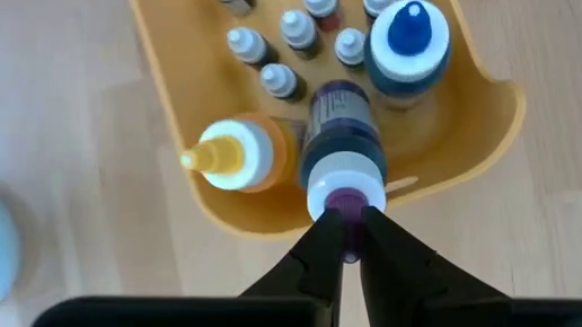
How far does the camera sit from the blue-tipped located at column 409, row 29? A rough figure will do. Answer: 12 centimetres
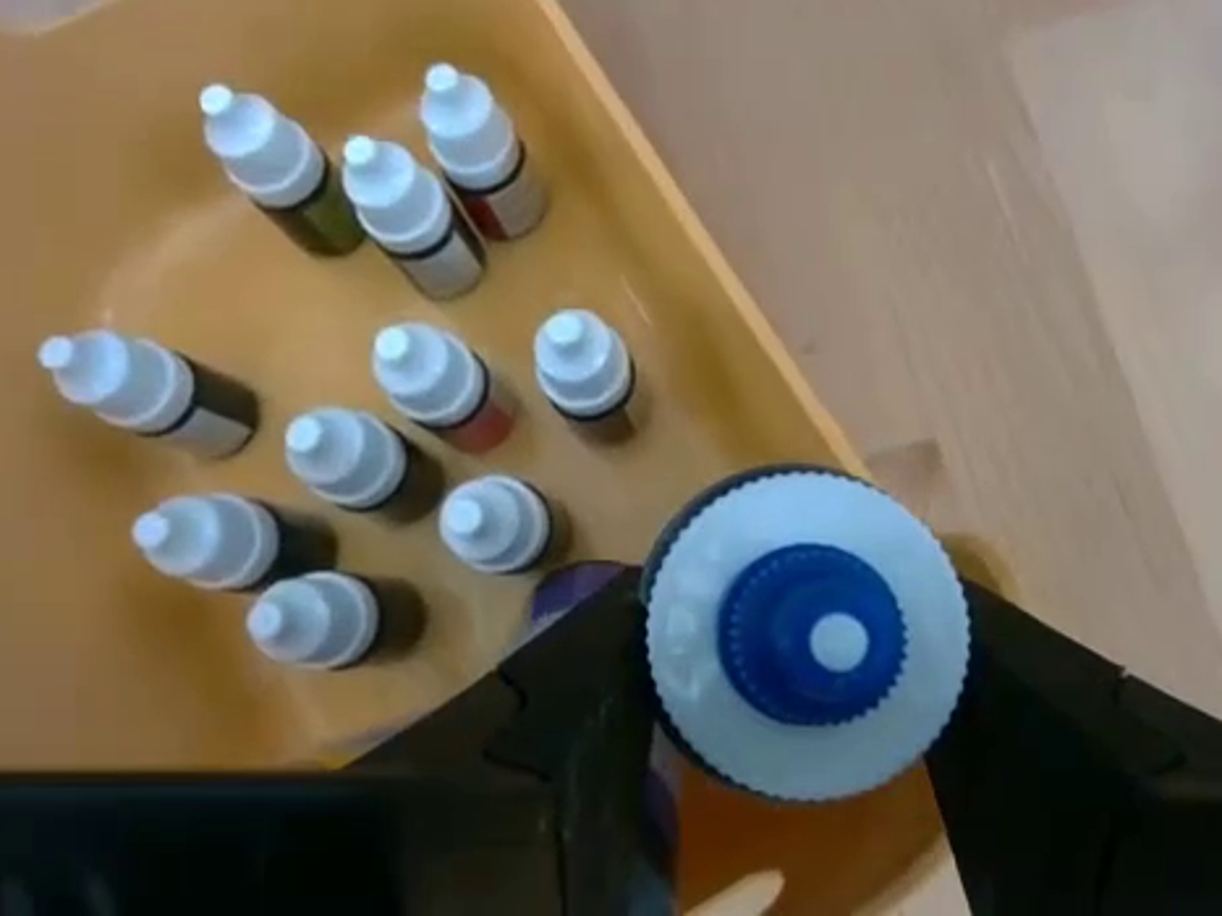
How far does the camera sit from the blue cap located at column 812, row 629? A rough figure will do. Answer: 7 centimetres
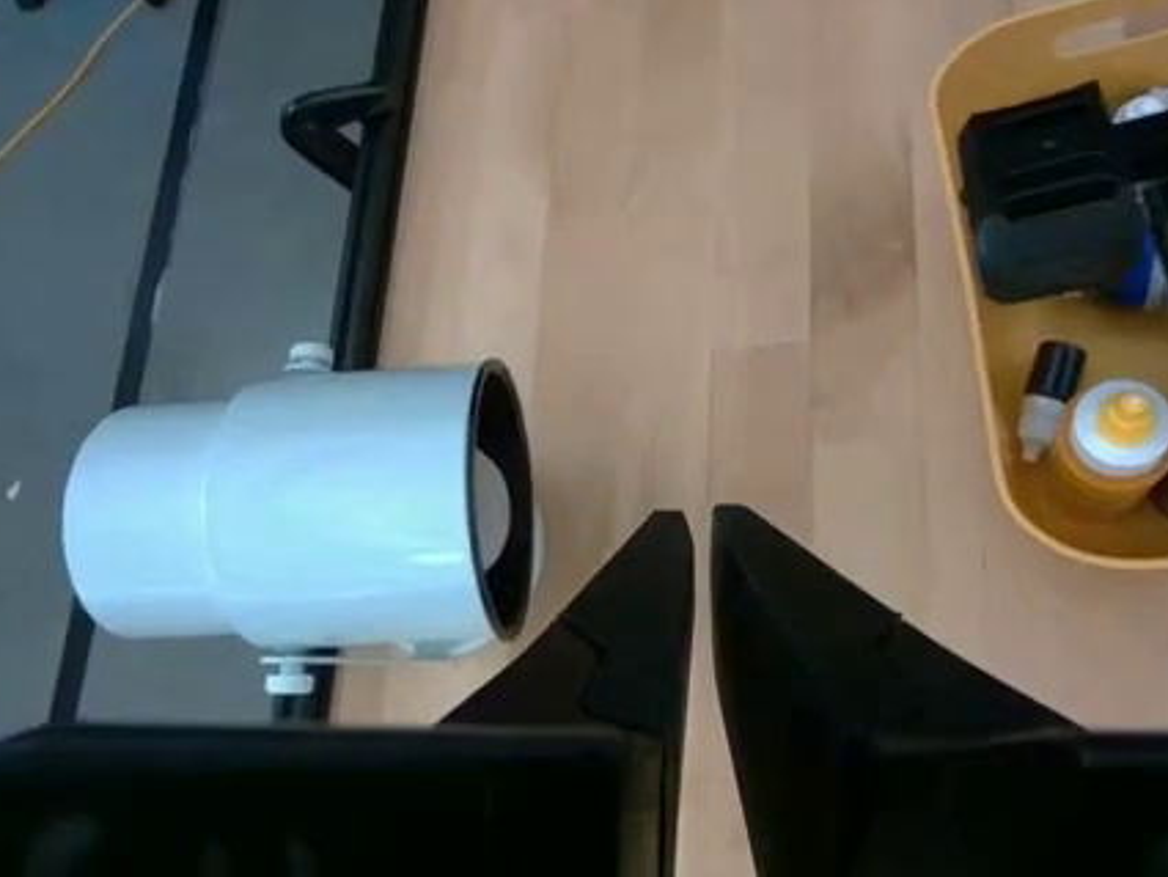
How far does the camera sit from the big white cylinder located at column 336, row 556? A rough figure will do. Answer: 30 centimetres
